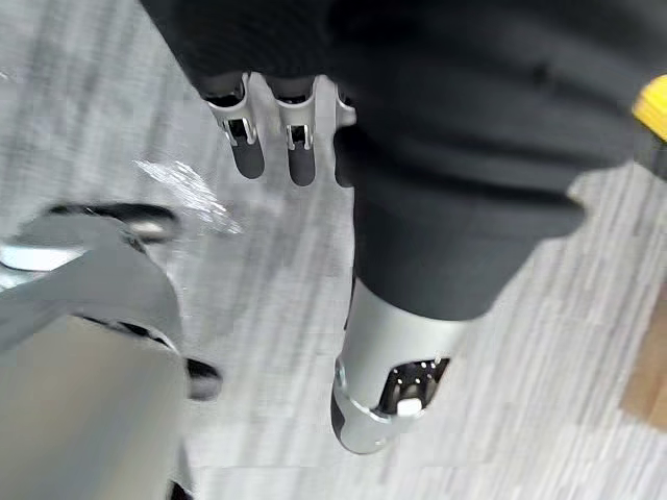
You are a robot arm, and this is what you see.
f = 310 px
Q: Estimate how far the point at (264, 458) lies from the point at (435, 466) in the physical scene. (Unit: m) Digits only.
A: 0.506
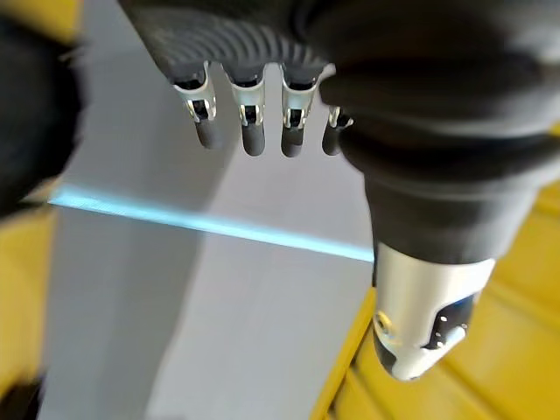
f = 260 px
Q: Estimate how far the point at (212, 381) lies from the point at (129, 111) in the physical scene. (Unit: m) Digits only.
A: 0.733
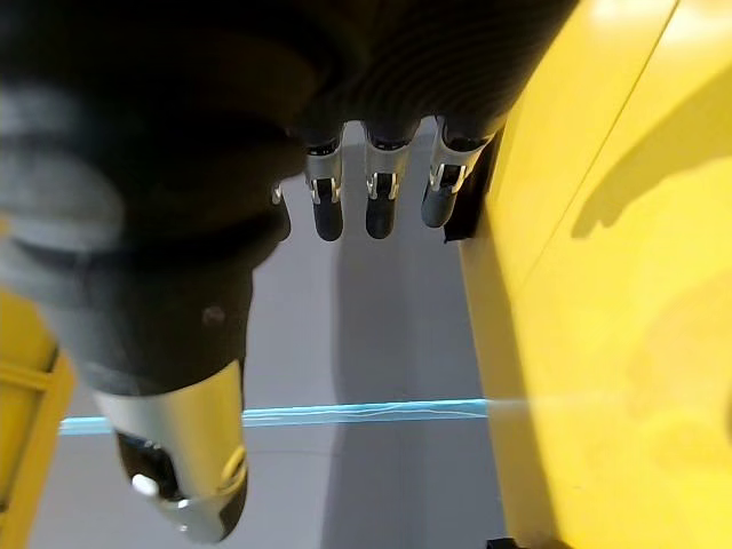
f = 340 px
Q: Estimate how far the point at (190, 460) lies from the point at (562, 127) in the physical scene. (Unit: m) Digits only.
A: 0.305
